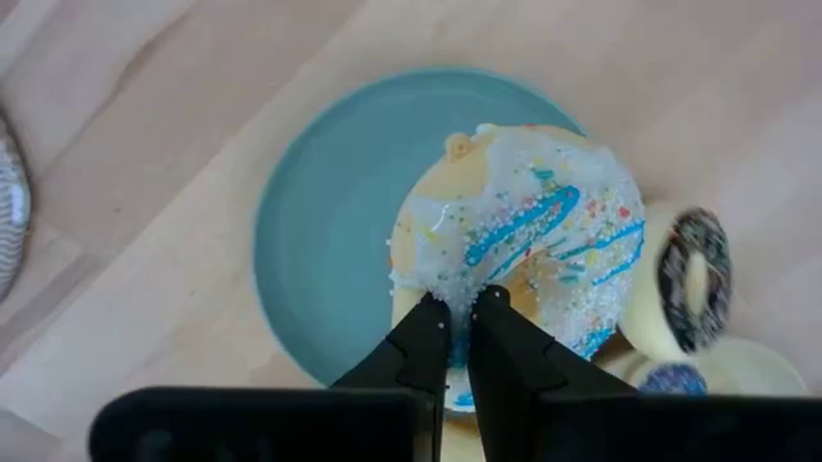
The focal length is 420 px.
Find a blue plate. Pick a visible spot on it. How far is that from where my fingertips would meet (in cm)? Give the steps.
Where the fingertips would meet: pixel (453, 308), depth: about 11.0 cm
Blue plate: pixel (321, 220), depth: about 21.1 cm
Ahead = object depth - fingertip depth = 21.1 - 11.0 = 10.1 cm
Right of the fingertips: about -5.7 cm
Down from the fingertips: about -2.7 cm
Distance = sqrt(ahead^2 + right^2 + down^2) = sqrt(10.1^2 + (-5.7)^2 + (-2.7)^2) = 11.9 cm
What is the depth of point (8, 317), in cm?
21.3
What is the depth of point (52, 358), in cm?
22.3
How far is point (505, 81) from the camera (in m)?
0.193
